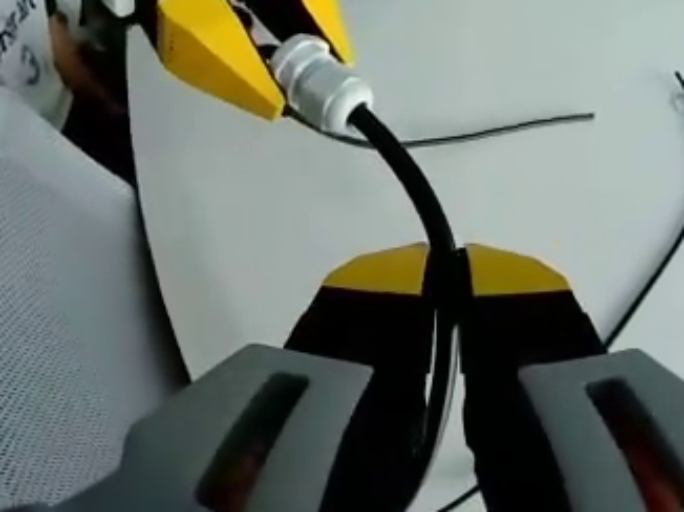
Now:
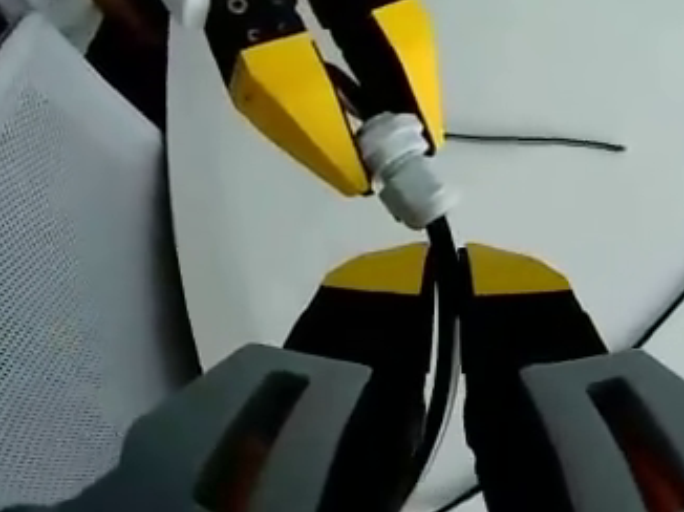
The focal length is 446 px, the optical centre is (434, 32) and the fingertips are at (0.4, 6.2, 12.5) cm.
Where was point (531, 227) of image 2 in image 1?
[510, 218]
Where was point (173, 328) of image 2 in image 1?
[167, 366]
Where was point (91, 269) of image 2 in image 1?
[82, 319]
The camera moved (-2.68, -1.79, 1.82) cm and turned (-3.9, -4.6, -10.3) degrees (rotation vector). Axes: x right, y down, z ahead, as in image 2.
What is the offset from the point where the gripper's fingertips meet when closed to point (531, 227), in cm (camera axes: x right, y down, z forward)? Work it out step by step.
Match in image 1: (510, 218)
Lens distortion: too large to triangulate
Estimated depth ~ 34.5 cm
Right of the camera ~ 8.2 cm
Down from the camera ~ 16.5 cm
Offset = (right, down, depth) - fingertips = (8.2, 16.5, 34.5) - (0.4, 6.2, 12.5) = (7.8, 10.3, 22.0) cm
Between the fingers? no
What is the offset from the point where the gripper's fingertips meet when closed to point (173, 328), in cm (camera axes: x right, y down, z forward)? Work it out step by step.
Match in image 1: (167, 366)
Lens distortion: too large to triangulate
Estimated depth ~ 22.9 cm
Right of the camera ~ -19.0 cm
Down from the camera ~ 21.5 cm
Offset = (right, down, depth) - fingertips = (-19.0, 21.5, 22.9) - (0.4, 6.2, 12.5) = (-19.4, 15.3, 10.4) cm
Between the fingers? no
